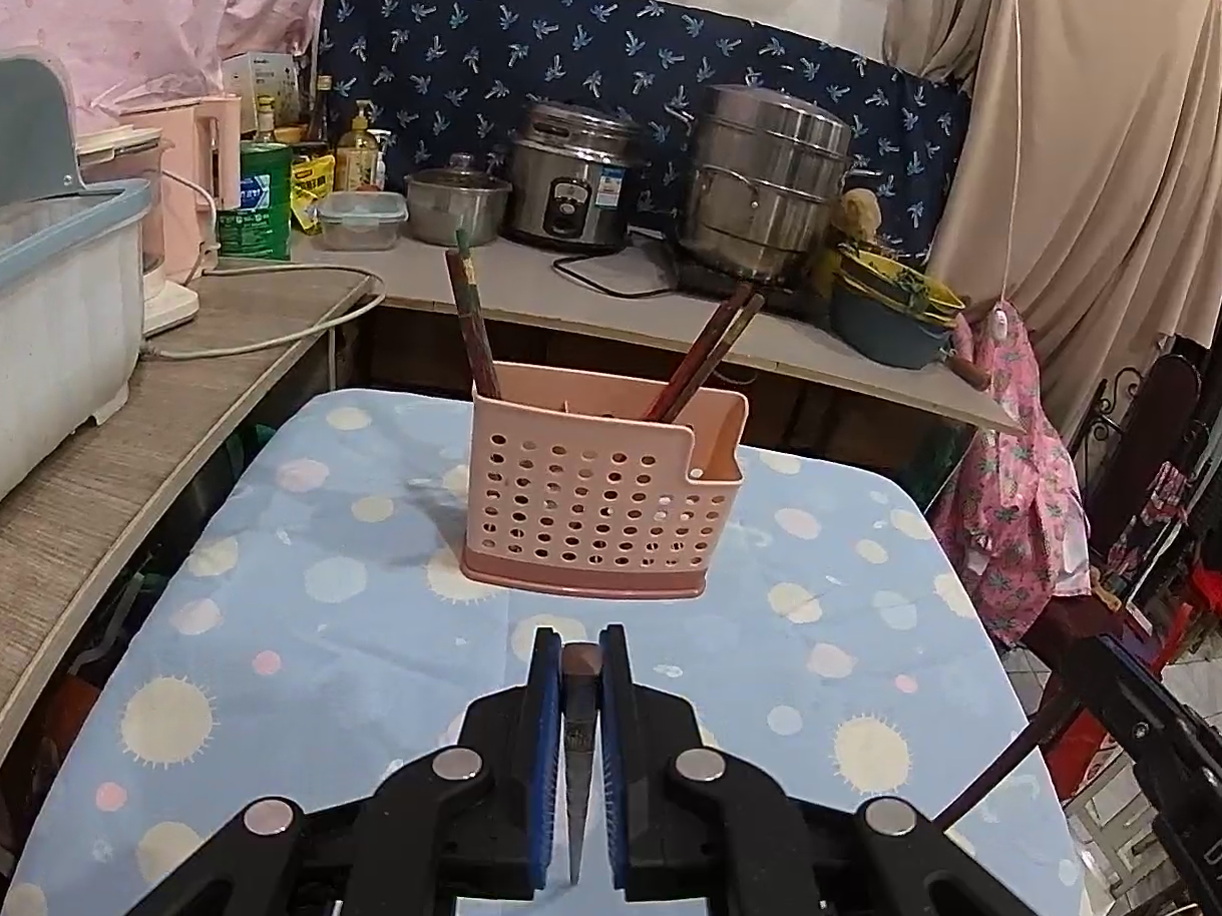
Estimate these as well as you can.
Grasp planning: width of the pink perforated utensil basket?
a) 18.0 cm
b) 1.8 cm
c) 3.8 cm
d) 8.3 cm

a

